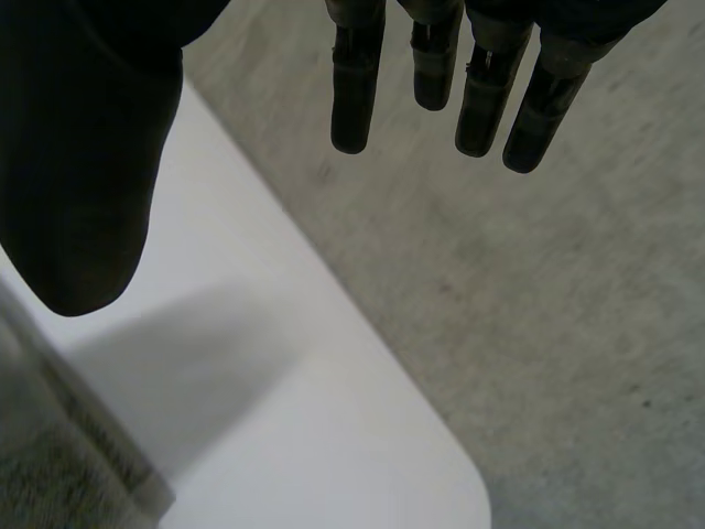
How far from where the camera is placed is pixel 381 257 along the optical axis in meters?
0.537

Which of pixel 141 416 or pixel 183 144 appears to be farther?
pixel 183 144

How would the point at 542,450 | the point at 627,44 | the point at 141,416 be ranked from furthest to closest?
the point at 542,450
the point at 627,44
the point at 141,416

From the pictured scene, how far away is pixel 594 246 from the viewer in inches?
18.17

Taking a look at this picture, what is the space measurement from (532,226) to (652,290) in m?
0.138

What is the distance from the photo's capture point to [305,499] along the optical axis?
11.82 inches

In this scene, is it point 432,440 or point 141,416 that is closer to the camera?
point 141,416

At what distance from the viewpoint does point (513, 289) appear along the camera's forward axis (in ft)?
1.627

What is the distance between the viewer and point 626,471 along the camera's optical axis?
0.494 m

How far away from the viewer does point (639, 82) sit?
1.383 ft

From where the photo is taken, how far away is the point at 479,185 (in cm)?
48.6

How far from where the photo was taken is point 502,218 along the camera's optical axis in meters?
0.485

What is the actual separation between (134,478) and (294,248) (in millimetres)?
327

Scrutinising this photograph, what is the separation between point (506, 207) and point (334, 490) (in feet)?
1.103

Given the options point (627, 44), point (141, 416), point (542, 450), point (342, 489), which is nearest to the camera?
point (141, 416)

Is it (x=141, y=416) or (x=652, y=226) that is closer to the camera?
(x=141, y=416)

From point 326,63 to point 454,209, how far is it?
0.230 m

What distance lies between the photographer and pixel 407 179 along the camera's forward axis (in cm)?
50.9

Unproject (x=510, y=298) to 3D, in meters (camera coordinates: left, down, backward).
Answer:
(-0.186, 0.043, -0.499)

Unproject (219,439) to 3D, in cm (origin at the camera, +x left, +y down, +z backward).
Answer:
(8.2, 11.3, -27.4)

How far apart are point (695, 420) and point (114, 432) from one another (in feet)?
1.827

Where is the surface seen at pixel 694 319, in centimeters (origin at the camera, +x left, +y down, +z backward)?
(-35.9, 6.0, -44.5)

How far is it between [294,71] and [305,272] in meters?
0.246
